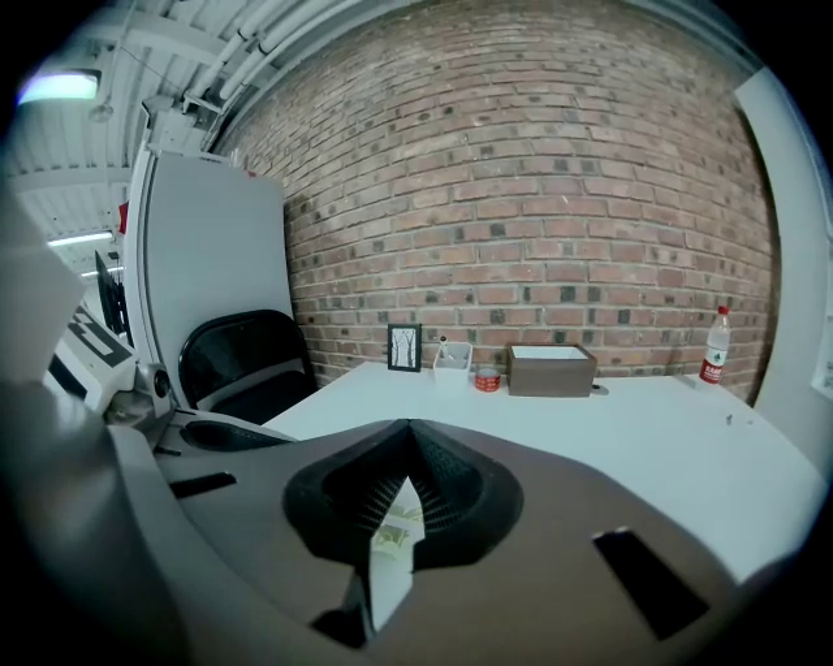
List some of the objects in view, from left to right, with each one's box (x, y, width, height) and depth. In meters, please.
- black picture frame: [388, 324, 34, 48], 0.615 m
- white pen holder: [433, 342, 39, 53], 0.526 m
- brown box: [508, 345, 89, 52], 0.390 m

